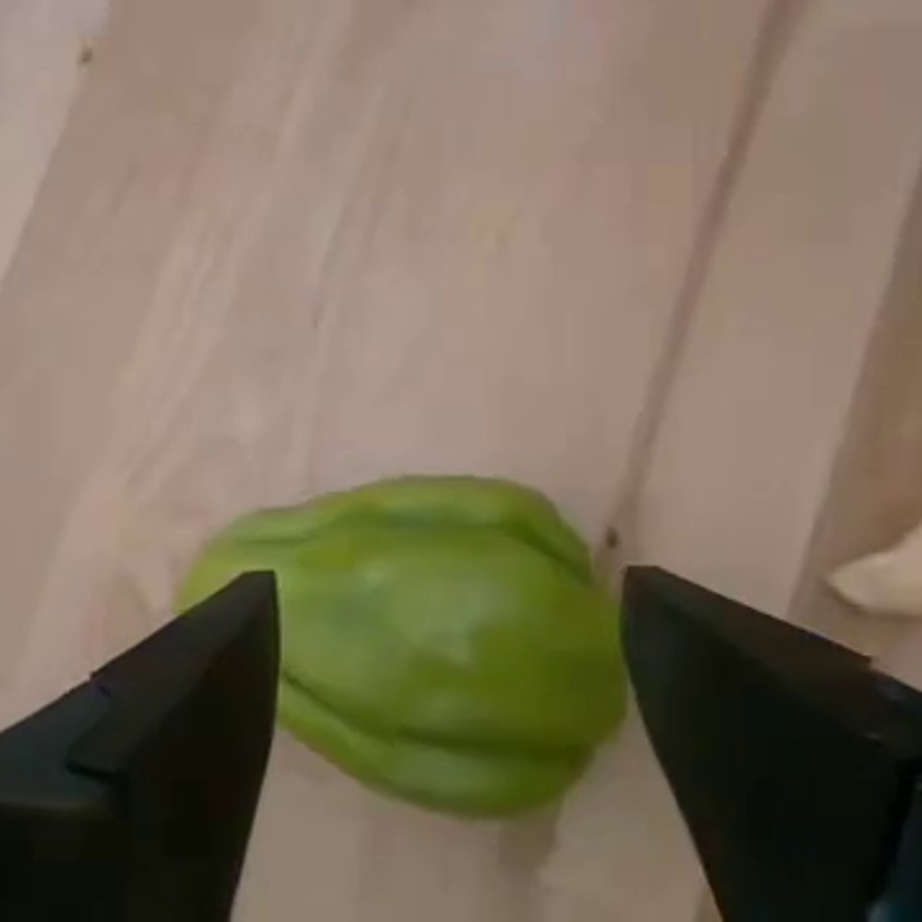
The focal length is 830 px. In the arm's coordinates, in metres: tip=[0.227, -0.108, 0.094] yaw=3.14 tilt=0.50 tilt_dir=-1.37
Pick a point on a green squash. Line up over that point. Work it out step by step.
Green squash: at (454, 682)
Spot straight below the gripper: (451, 605)
Error right in the picture ≈ 0.000 m
Error up in the picture ≈ -0.015 m
Picture right, in the arm's axes = (cos(yaw), sin(yaw)) = (cos(3.14), sin(3.14)) = (-1.000, 0.002)
Picture up, in the arm's axes = (-sin(yaw), cos(yaw)) = (-0.002, -1.000)
Move = error right * picture right + error up * picture up = 0.000 * (-1.000, 0.002) + (-0.015) * (-0.002, -1.000) = (0.000, 0.015) m
Target = tip + move = (0.227, -0.108) + (0.000, 0.015) = (0.227, -0.093) m
Length of the move = sqrt(0.000^2 + 0.015^2) = 0.015 m
Lined up before moving (within 0.02 m)? 0.015 < 0.02, so yes
